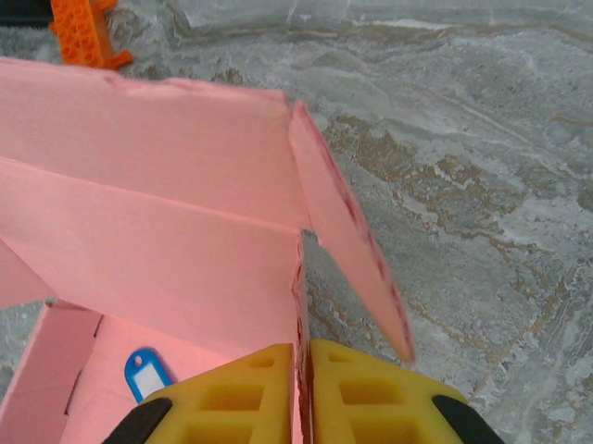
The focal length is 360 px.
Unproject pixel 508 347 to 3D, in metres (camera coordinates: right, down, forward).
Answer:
(0.106, 0.063, 0.181)

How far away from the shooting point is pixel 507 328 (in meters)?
0.18

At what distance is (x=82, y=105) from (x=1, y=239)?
0.289 ft

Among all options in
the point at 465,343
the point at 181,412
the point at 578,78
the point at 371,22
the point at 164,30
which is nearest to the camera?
the point at 181,412

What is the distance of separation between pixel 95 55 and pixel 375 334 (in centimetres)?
27.4

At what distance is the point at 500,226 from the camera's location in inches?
7.78

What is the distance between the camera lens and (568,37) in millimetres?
220

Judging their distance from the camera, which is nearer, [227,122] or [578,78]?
[227,122]

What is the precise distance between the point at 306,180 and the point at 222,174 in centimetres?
1.8

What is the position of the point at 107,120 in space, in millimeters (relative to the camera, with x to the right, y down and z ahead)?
(-40, -21, 75)

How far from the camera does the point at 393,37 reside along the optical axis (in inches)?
9.57

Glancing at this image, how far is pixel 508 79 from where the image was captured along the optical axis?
0.721ft

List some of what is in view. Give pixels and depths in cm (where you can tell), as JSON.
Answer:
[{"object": "orange brick", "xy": [82, 32], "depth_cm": 27.2}, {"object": "blue tag", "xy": [146, 375]}]

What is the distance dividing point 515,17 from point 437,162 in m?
0.11

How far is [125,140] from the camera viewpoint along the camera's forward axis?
0.08 meters

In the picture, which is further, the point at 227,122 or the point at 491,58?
the point at 491,58

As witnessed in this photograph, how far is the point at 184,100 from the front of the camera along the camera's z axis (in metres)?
0.07

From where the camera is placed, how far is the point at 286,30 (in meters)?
0.26
